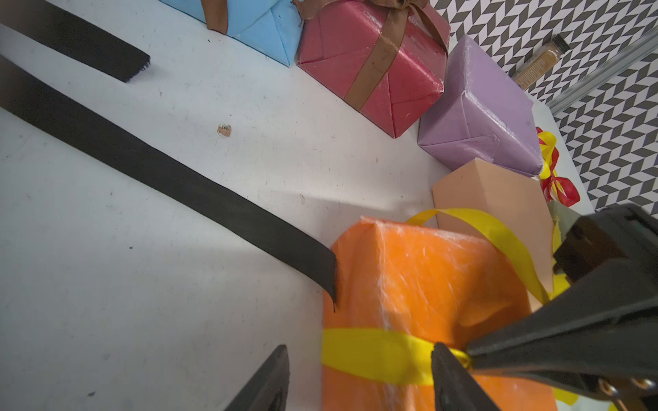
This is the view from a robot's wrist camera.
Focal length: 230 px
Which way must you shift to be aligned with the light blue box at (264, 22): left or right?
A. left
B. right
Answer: A.
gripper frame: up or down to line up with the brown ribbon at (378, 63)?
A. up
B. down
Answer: A.
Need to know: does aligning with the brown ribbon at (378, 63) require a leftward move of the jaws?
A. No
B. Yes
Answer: A.
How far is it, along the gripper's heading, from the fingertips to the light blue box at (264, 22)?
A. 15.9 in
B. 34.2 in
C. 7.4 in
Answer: C.
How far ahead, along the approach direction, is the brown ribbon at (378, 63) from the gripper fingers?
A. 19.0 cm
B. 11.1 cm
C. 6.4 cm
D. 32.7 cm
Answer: A.
